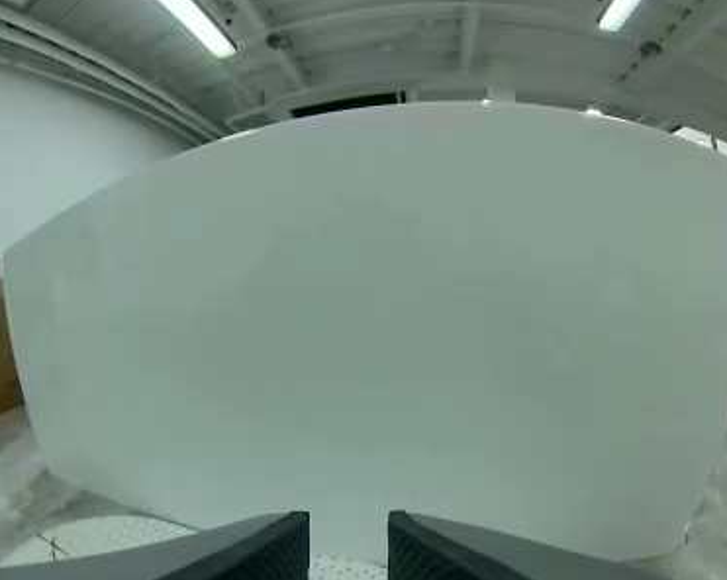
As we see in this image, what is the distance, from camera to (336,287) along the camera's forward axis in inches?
11.52

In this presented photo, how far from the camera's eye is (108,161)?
88.69 inches

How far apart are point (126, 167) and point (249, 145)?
3240mm

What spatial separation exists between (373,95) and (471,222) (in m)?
3.53

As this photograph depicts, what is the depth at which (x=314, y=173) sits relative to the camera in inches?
11.59

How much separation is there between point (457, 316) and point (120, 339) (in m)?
0.45

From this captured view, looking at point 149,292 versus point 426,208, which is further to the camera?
point 149,292

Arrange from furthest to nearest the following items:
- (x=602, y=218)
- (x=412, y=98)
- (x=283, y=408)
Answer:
(x=412, y=98), (x=283, y=408), (x=602, y=218)

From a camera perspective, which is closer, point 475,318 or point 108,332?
point 475,318

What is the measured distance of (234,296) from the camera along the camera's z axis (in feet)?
1.03

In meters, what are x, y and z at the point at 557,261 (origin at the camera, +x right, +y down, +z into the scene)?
(0.181, -0.034, 0.258)

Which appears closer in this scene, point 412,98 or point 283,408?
point 283,408

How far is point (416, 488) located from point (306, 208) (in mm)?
328

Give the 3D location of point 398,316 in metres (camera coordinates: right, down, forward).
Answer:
(0.034, 0.025, 0.284)

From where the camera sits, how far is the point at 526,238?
263 millimetres

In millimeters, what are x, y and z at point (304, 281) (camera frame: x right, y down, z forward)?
(-58, -10, 298)

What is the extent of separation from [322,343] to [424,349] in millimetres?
102

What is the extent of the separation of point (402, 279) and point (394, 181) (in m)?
0.09

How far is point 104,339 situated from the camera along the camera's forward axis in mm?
361

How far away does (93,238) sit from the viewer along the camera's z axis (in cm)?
35.3

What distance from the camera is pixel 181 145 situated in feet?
10.51

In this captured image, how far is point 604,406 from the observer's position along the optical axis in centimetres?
25.4

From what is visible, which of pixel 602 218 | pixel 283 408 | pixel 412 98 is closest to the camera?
pixel 602 218
